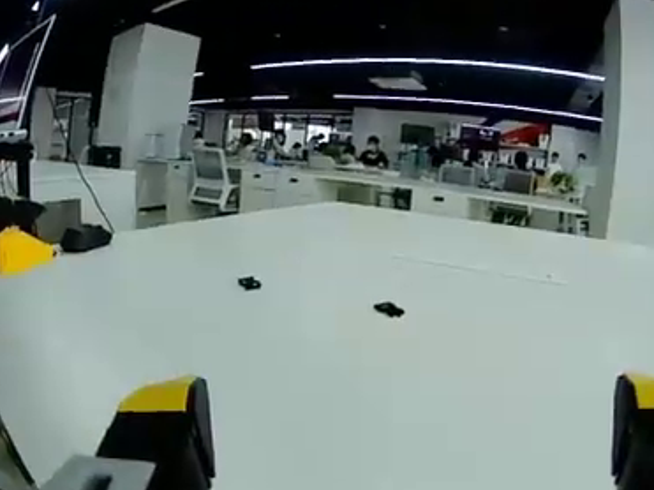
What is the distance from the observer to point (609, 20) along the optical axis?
2074 mm

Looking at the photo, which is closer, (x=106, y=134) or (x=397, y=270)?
(x=397, y=270)

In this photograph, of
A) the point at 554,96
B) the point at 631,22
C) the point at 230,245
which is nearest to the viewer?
the point at 230,245

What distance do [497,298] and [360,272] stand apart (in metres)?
0.190

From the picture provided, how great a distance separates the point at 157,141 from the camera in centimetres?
446.0

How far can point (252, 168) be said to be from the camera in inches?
133.59

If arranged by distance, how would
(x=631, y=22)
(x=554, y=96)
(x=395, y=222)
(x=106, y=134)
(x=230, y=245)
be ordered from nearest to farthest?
(x=230, y=245) → (x=395, y=222) → (x=631, y=22) → (x=554, y=96) → (x=106, y=134)

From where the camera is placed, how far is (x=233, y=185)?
345.7cm

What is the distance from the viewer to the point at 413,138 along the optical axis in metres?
4.816

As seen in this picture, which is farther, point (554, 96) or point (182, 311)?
point (554, 96)

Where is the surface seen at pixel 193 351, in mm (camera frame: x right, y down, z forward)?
(-111, 85, 280)

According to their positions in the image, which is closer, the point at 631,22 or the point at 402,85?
the point at 631,22

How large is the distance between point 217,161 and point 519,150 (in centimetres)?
387.5

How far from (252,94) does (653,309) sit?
5.669 m

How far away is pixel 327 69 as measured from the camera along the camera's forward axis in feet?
16.061

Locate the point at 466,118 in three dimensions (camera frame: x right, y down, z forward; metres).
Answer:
(1.890, -1.771, 4.715)

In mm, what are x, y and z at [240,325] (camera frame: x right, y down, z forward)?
(-82, 74, 335)

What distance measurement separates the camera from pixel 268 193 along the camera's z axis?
3.327 meters

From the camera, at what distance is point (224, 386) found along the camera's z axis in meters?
0.239

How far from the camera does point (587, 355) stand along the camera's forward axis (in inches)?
10.71

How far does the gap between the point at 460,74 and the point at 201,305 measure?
523.8 cm

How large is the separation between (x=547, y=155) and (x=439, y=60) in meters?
2.017

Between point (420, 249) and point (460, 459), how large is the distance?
20.55 inches
